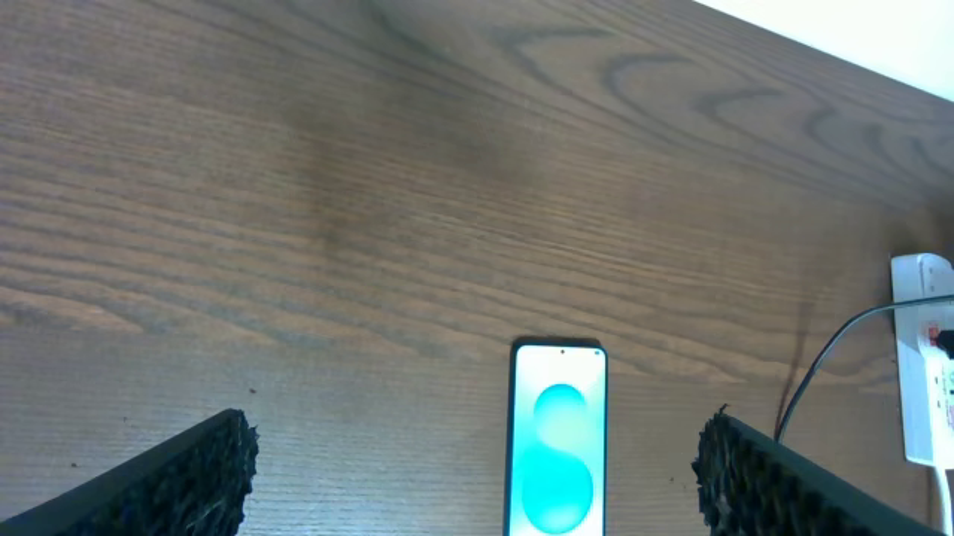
Question: how far to the phone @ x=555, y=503 from the fingertips
(A) 0.538 meters (B) 0.278 meters (C) 1.039 meters
Answer: B

